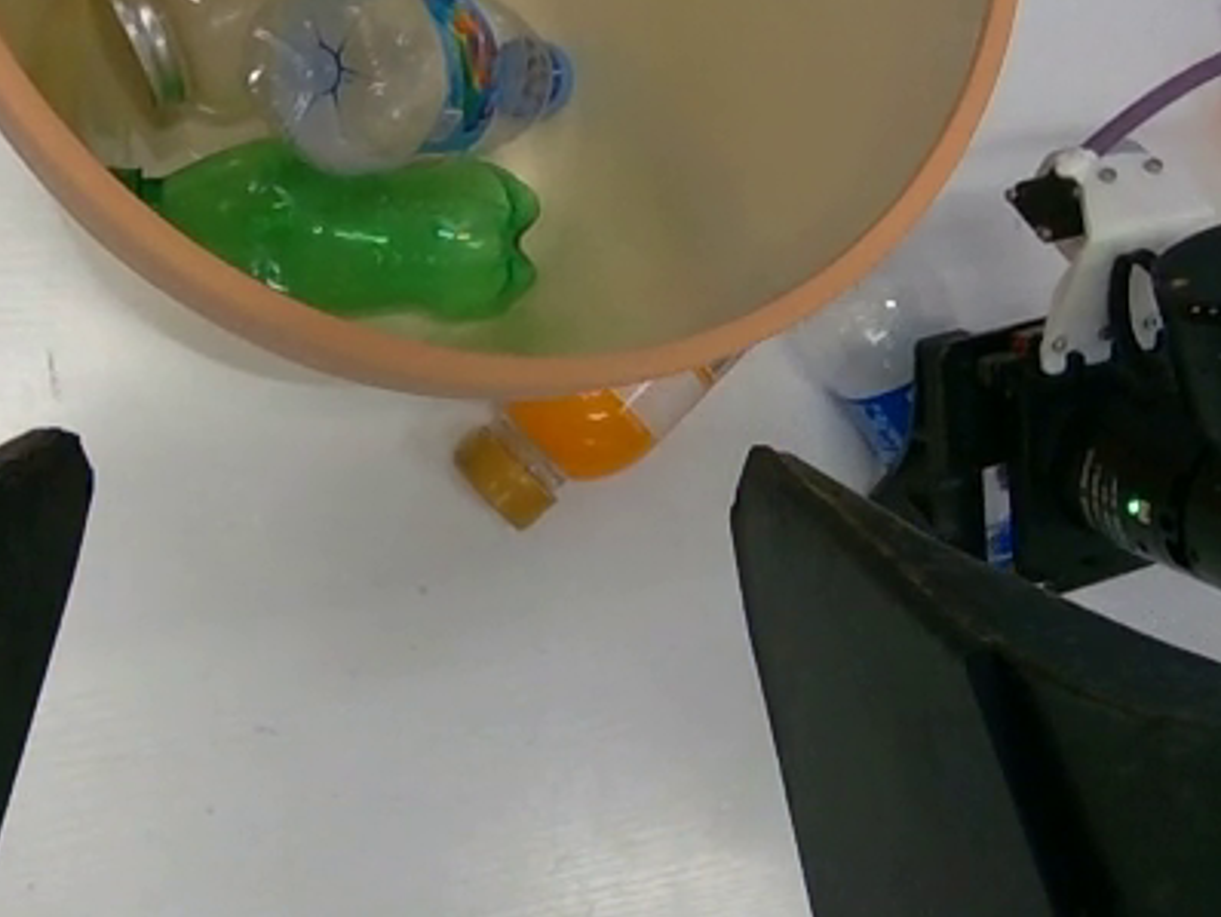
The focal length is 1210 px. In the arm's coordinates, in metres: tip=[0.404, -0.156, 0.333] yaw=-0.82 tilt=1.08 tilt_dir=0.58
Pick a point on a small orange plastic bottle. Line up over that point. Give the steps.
Small orange plastic bottle: at (538, 446)
Spot straight below the gripper: (188, 509)
Offset right in the image: about 0.121 m
Offset up in the image: about 0.024 m
Image right, in the arm's axes = (cos(yaw), sin(yaw)) = (cos(-0.82), sin(-0.82)) = (0.682, -0.731)
Image up, in the arm's axes = (-sin(yaw), cos(yaw)) = (0.731, 0.682)
Move = offset right * image right + offset up * image up = 0.121 * (0.682, -0.731) + 0.024 * (0.731, 0.682) = (0.100, -0.072) m
Target = tip + move = (0.404, -0.156) + (0.100, -0.072) = (0.504, -0.228) m
Distance to move = sqrt(0.100^2 + (-0.072)^2) = 0.123 m
Lined up before moving (within 0.02 m)? 0.123 >= 0.02, so no
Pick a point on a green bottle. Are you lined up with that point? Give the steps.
Green bottle: at (424, 237)
Spot straight below the gripper: (188, 509)
Offset right in the image: about 0.069 m
Offset up in the image: about 0.092 m
Image right, in the arm's axes = (cos(yaw), sin(yaw)) = (cos(-0.82), sin(-0.82)) = (0.682, -0.731)
Image up, in the arm's axes = (-sin(yaw), cos(yaw)) = (0.731, 0.682)
Move = offset right * image right + offset up * image up = 0.069 * (0.682, -0.731) + 0.092 * (0.731, 0.682) = (0.114, 0.012) m
Target = tip + move = (0.404, -0.156) + (0.114, 0.012) = (0.518, -0.144) m
Distance to move = sqrt(0.114^2 + 0.012^2) = 0.115 m
Lined up (within 0.02 m)? 0.115 >= 0.02, so no
